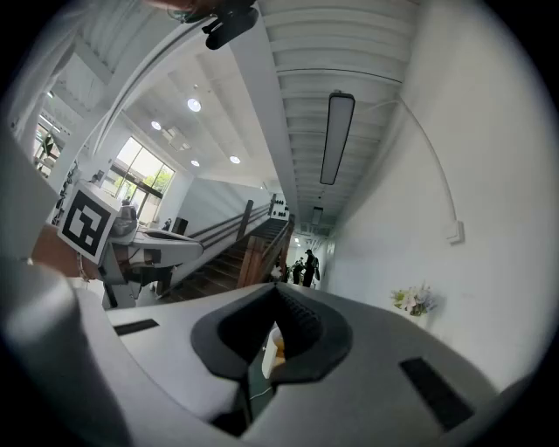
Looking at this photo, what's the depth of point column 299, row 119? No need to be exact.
Around 1.32 meters.
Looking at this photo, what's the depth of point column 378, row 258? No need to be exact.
Around 1.08 meters.
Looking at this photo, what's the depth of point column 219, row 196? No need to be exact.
Around 2.90 meters.
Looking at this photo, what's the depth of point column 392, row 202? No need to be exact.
Around 0.98 meters.
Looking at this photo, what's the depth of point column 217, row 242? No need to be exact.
Around 2.94 meters.
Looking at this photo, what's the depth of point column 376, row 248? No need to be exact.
Around 1.15 meters.
